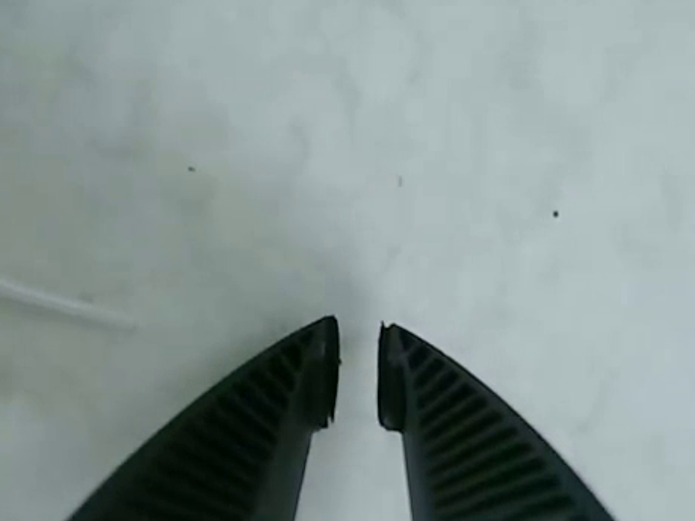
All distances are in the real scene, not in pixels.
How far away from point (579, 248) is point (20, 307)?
0.361 ft

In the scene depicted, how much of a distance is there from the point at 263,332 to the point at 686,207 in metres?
0.093

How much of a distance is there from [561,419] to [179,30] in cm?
11.0

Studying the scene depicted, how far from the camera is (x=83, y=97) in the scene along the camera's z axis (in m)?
0.127

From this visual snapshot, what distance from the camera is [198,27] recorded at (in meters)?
0.128

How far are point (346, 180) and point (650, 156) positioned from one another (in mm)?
64

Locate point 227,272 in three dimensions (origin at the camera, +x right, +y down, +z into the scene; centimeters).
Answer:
(-2.3, 0.2, 13.4)

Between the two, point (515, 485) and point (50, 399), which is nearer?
point (515, 485)

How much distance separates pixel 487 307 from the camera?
14.1 centimetres

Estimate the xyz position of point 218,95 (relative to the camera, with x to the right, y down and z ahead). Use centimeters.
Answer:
(-2.4, -3.1, 13.0)

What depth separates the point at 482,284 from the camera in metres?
0.140

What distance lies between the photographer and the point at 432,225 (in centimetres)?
13.7

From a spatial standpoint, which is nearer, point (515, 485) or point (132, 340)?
point (515, 485)

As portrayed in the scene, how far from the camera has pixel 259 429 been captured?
10.4 centimetres

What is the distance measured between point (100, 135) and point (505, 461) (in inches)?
3.57

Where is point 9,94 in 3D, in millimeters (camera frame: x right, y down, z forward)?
(-59, -29, 125)

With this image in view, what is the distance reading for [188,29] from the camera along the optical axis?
128 millimetres

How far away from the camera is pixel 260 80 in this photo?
130 mm

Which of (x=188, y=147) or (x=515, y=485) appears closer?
(x=515, y=485)

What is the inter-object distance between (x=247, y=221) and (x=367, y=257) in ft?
0.081

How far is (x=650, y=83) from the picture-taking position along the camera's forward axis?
0.138 metres
